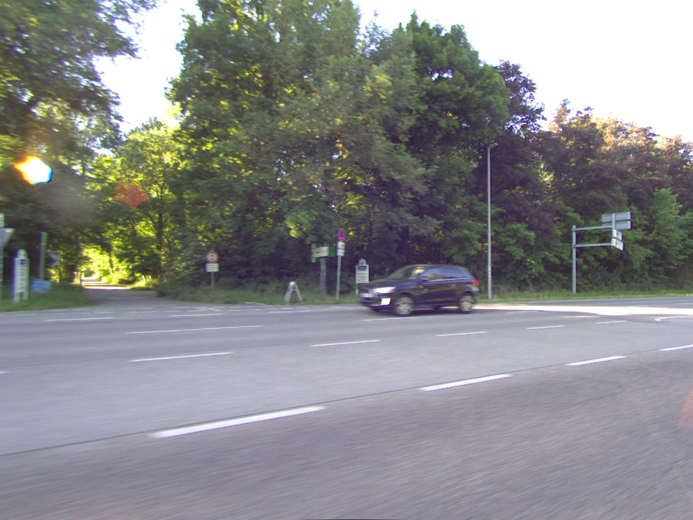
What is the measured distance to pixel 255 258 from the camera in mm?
26166

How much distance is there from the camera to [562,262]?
104 ft

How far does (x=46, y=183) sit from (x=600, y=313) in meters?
26.0

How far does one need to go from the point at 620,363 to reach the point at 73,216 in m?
22.4

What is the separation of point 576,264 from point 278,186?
22.5 m

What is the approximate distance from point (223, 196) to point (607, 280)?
28.7 metres

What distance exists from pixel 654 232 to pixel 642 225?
1.68m

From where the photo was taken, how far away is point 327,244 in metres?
20.9

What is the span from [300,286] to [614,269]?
24697 mm

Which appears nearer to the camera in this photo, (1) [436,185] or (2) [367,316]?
(2) [367,316]

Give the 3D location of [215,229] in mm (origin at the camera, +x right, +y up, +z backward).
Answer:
(-7803, 1748, -25655)

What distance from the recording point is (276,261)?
2638 centimetres

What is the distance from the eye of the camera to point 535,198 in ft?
96.1

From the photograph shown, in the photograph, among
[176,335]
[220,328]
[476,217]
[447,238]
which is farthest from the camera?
[476,217]

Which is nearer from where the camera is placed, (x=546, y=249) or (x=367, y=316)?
(x=367, y=316)

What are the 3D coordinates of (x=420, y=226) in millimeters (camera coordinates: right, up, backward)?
(3787, 1617, -21633)

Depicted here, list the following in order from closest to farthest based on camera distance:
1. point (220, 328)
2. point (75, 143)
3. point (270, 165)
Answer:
point (220, 328) < point (270, 165) < point (75, 143)

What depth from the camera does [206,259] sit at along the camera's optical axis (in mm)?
23294

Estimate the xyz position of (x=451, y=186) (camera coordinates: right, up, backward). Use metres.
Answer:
(5.70, 3.81, -23.06)

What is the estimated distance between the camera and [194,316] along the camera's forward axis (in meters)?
12.0

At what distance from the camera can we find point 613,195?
101 ft

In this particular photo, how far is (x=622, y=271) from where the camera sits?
109ft

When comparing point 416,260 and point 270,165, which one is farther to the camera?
point 416,260
